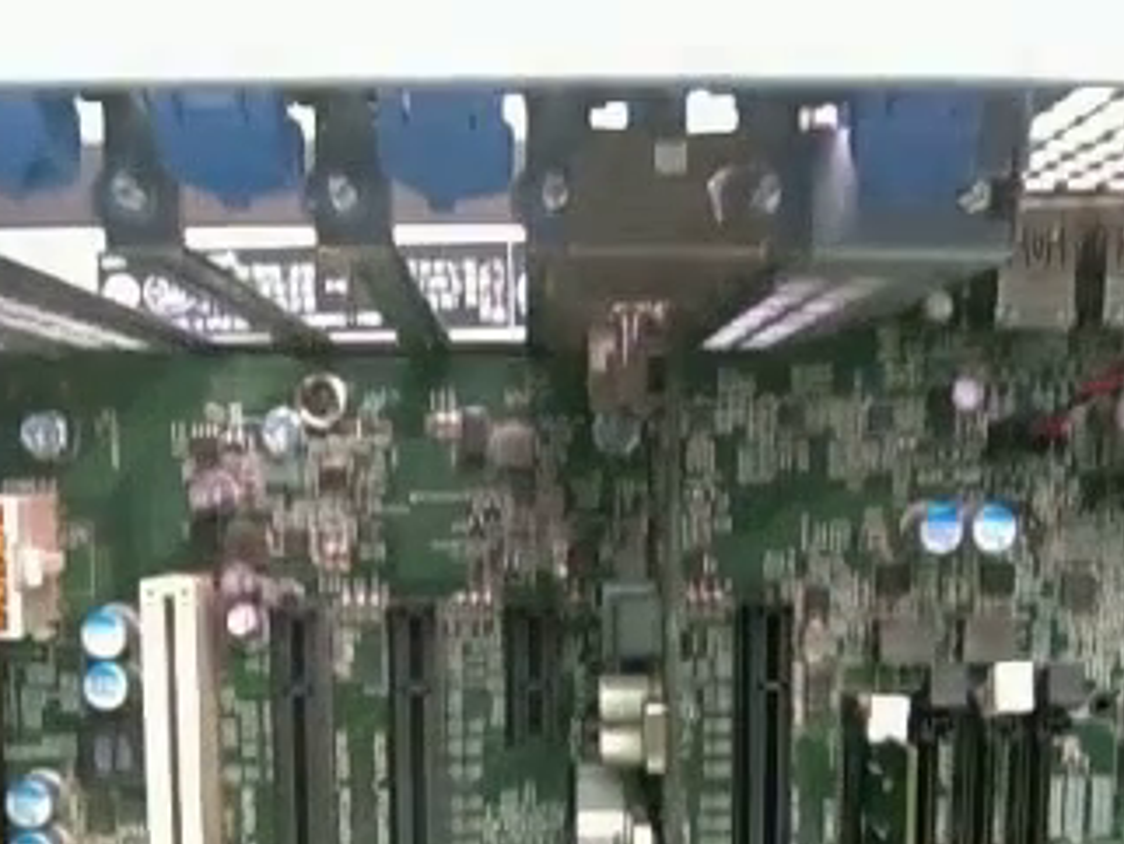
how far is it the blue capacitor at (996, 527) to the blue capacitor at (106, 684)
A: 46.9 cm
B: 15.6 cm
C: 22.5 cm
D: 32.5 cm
B
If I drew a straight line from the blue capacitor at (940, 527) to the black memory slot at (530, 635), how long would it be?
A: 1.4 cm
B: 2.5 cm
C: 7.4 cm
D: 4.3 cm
C
